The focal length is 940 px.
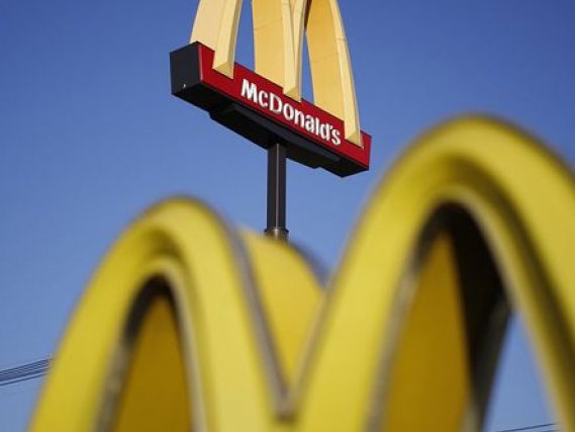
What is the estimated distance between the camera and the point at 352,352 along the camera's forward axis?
747 centimetres

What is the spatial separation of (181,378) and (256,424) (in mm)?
2895

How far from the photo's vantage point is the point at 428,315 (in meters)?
8.36

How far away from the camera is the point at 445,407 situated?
8.67 meters

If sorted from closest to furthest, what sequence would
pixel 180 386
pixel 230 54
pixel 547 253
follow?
1. pixel 547 253
2. pixel 180 386
3. pixel 230 54

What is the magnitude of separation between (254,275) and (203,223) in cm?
74

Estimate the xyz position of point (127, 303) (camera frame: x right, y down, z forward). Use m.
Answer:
(-1.62, 0.88, 9.67)

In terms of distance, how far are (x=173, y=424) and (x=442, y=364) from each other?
344cm

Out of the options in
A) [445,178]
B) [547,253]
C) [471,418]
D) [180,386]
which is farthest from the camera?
[180,386]

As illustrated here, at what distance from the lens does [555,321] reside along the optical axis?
6.05 meters

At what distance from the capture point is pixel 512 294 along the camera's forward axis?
6.50 metres

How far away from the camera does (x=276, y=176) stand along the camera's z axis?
71.4ft

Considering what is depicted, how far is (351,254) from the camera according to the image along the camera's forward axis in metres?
7.80

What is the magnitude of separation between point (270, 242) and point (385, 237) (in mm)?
2591

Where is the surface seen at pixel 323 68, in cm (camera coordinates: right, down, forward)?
(90, -365, 2325)

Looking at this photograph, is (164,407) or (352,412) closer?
(352,412)

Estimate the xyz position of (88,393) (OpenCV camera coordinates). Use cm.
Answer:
(-200, 178, 961)

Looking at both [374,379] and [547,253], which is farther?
[374,379]

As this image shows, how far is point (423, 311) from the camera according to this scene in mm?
8319

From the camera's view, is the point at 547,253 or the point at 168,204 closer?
the point at 547,253

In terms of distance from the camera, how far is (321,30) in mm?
23244

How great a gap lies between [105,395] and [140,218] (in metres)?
1.84

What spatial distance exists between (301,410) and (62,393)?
11.0 feet
